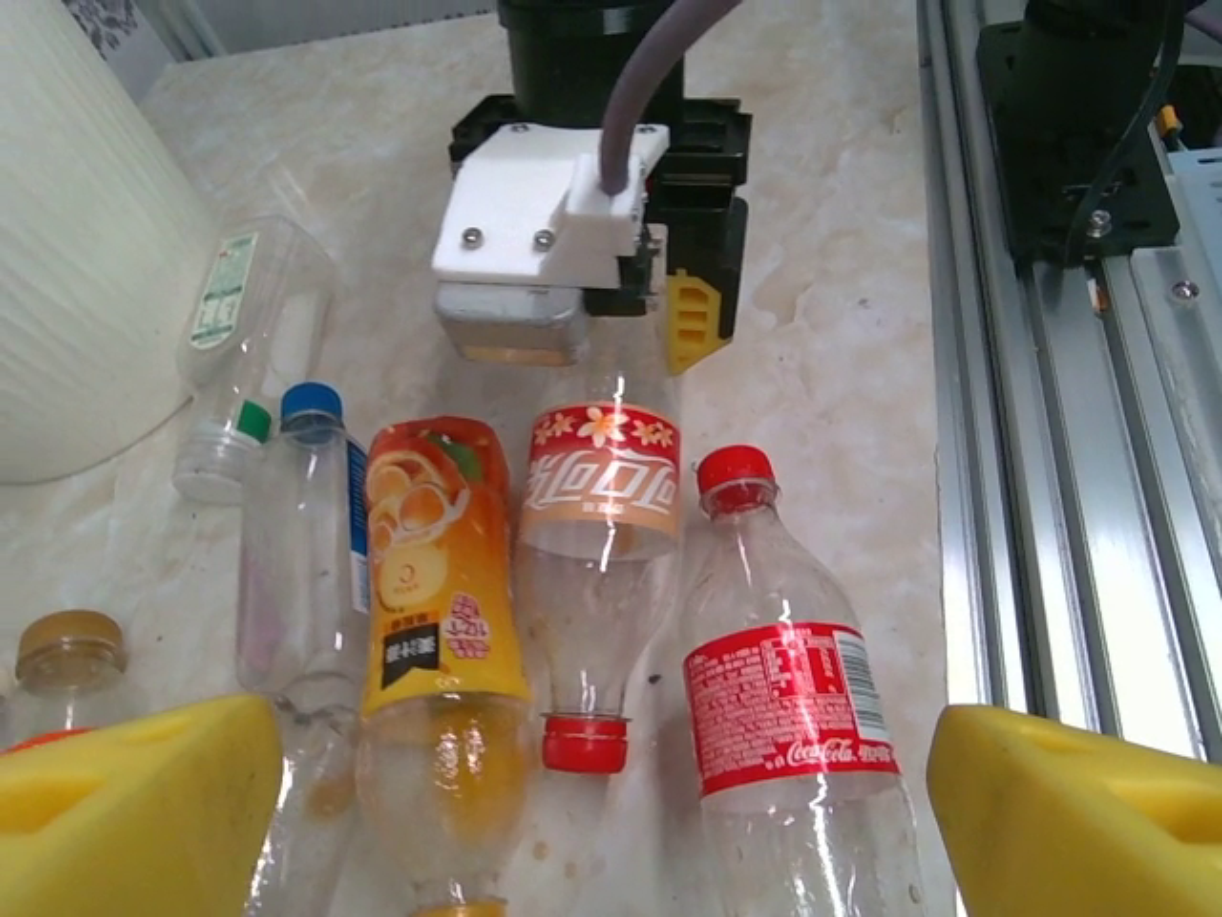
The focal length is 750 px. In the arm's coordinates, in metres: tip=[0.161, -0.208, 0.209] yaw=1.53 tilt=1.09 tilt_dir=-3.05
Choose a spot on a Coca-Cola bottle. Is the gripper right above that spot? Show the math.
Coca-Cola bottle: at (783, 707)
Going straight down, the gripper lands at: (732, 889)
Offset right in the picture ≈ 0.022 m
Offset up in the picture ≈ 0.044 m
Picture right, in the arm's axes = (cos(yaw), sin(yaw)) = (cos(1.53), sin(1.53)) = (0.041, 0.999)
Picture up, in the arm's axes = (-sin(yaw), cos(yaw)) = (-0.999, 0.041)
Move = offset right × picture right + offset up × picture up = 0.022 × (0.041, 0.999) + 0.044 × (-0.999, 0.041) = (-0.043, 0.024) m
New position = tip + move = (0.161, -0.208) + (-0.043, 0.024) = (0.118, -0.184) m
Length of the move = √((-0.043)² + 0.024²) = 0.049 m
Lined up (within 0.02 m)? 0.049 ≥ 0.02, so no
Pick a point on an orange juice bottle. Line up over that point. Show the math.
Orange juice bottle: at (424, 593)
Going straight down, the gripper lands at: (732, 889)
Offset right in the picture ≈ -0.099 m
Offset up in the picture ≈ 0.093 m
Picture right, in the arm's axes = (cos(yaw), sin(yaw)) = (cos(1.53), sin(1.53)) = (0.041, 0.999)
Picture up, in the arm's axes = (-sin(yaw), cos(yaw)) = (-0.999, 0.041)
Move = offset right × picture right + offset up × picture up = -0.099 × (0.041, 0.999) + 0.093 × (-0.999, 0.041) = (-0.097, -0.095) m
New position = tip + move = (0.161, -0.208) + (-0.097, -0.095) = (0.064, -0.303) m
Length of the move = √((-0.097)² + (-0.095)²) = 0.136 m
Lined up before moving (within 0.02 m)? 0.136 ≥ 0.02, so no
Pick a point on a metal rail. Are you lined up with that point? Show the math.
Metal rail: at (1070, 287)
Going straight down, the gripper lands at: (732, 889)
Offset right in the picture ≈ 0.180 m
Offset up in the picture ≈ 0.248 m
Picture right, in the arm's axes = (cos(yaw), sin(yaw)) = (cos(1.53), sin(1.53)) = (0.041, 0.999)
Picture up, in the arm's axes = (-sin(yaw), cos(yaw)) = (-0.999, 0.041)
Move = offset right × picture right + offset up × picture up = 0.180 × (0.041, 0.999) + 0.248 × (-0.999, 0.041) = (-0.240, 0.190) m
New position = tip + move = (0.161, -0.208) + (-0.240, 0.190) = (-0.079, -0.018) m
Length of the move = √((-0.240)² + 0.190²) = 0.306 m
Lined up (within 0.02 m)? 0.306 ≥ 0.02, so no
